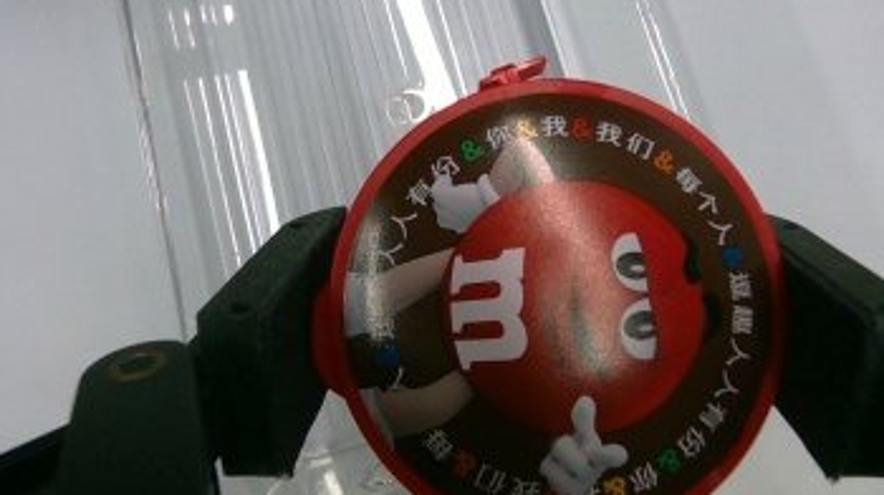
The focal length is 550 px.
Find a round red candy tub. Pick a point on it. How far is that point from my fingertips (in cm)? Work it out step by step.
Where the fingertips would meet: pixel (532, 238), depth ≈ 11.2 cm
Round red candy tub: pixel (549, 296), depth ≈ 7.6 cm
Forward = object depth - fingertip depth = 7.6 - 11.2 = -3.6 cm
Right of the fingertips ≈ 0.0 cm
Down from the fingertips ≈ 0.6 cm
Straight-line distance = √(forward² + right² + down²) = √((-3.6)² + 0.0² + 0.6²) = 3.6 cm
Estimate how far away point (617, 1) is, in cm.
26.1
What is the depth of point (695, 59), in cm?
26.0
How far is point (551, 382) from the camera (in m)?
0.076
